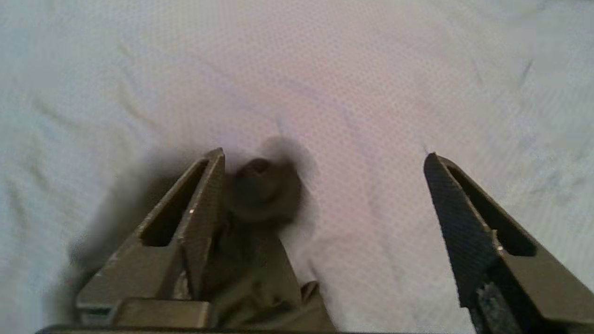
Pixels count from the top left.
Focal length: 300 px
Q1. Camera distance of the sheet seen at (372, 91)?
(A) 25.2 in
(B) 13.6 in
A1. B

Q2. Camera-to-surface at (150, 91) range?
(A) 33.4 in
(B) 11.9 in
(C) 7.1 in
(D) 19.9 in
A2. B

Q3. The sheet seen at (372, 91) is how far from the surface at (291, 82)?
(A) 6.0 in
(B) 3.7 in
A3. B

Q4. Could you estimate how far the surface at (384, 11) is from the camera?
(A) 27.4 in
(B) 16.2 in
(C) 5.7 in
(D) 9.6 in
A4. B

